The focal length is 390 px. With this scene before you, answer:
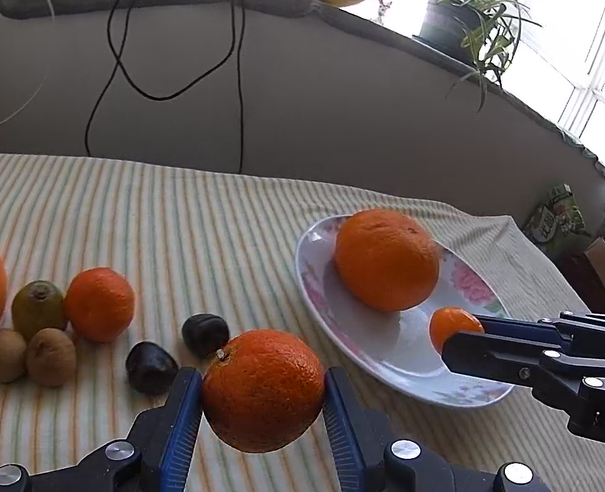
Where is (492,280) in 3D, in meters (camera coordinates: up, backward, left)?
(-0.033, -0.377, -0.205)

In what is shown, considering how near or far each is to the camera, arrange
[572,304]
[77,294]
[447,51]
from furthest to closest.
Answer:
[447,51] > [572,304] > [77,294]

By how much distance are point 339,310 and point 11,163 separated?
11.83 inches

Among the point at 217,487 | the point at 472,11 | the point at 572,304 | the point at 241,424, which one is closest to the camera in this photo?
the point at 241,424

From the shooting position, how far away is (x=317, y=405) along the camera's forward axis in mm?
103

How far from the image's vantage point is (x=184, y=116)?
49.3cm

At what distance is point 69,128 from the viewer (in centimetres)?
43.9

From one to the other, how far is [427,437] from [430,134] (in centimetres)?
56.2

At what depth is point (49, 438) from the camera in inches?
4.79

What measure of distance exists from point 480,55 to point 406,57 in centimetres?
11.6

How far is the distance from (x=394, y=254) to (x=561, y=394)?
0.137m

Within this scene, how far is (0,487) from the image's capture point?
0.047 metres

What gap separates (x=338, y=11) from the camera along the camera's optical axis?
46.4 cm

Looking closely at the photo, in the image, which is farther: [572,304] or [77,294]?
[572,304]

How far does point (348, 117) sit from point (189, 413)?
1.811ft

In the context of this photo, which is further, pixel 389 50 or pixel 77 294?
pixel 389 50

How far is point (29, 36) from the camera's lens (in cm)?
34.3

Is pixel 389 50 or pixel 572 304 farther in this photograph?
pixel 389 50

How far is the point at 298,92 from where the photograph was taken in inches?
20.74

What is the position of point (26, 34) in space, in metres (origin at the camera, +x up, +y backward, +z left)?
(0.283, -0.339, 0.337)

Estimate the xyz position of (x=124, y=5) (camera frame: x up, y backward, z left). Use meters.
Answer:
(0.298, -0.363, 0.204)

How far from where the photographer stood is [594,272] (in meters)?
0.719

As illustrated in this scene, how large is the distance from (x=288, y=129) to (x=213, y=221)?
0.319 meters
